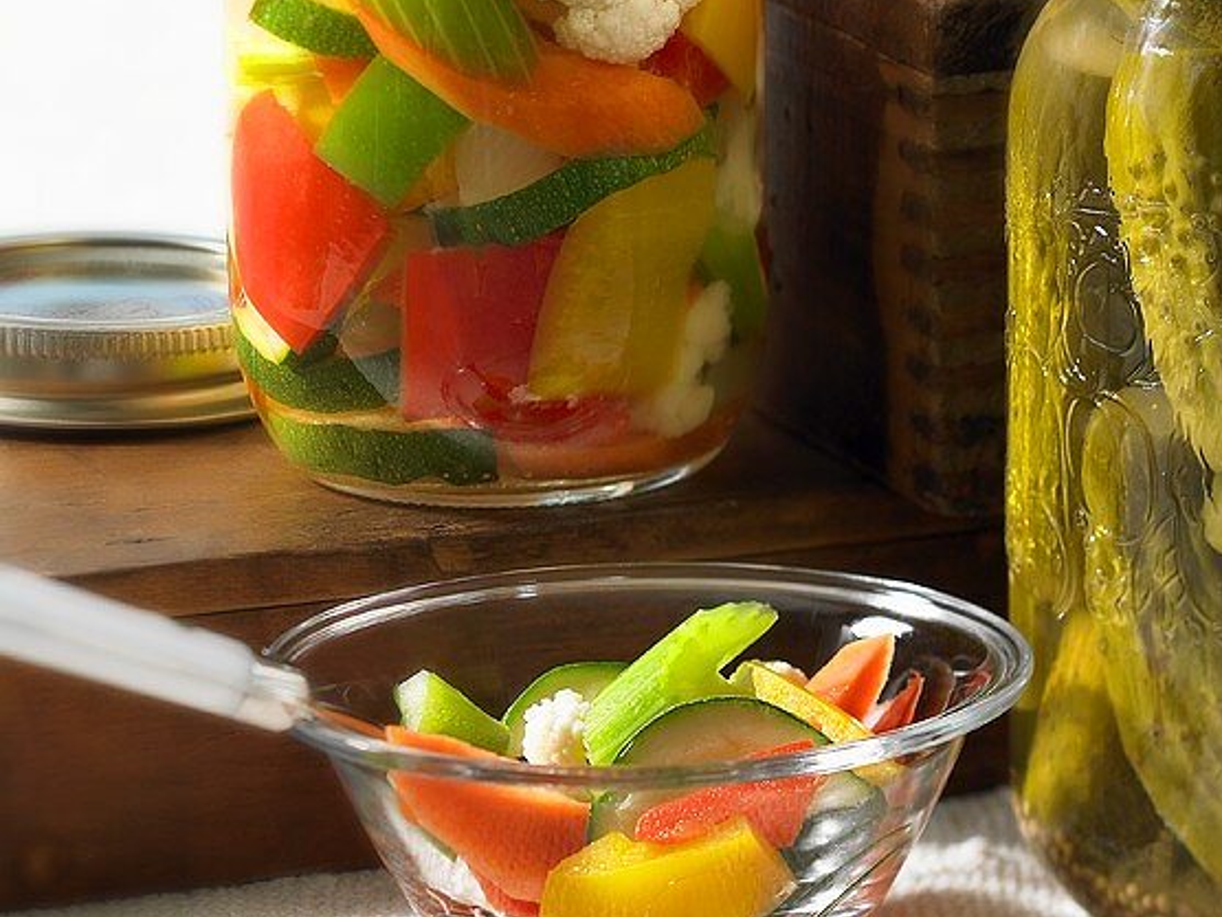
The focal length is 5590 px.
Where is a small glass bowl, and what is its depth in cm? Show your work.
Pixel: (691, 900)
Edges: (297, 733), (943, 783)
Size in pixels = √((943 − 297)² + (783 − 733)²) = 648 px
Actual size ≈ 8.0 cm
Distance = focal length × actual size / size in pixels = 5590 × 8.0 / 648 = 69.0 cm
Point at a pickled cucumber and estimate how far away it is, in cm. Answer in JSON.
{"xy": [1062, 280], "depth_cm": 70.6}
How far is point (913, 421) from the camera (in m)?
0.770
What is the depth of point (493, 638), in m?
0.726
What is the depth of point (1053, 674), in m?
0.720
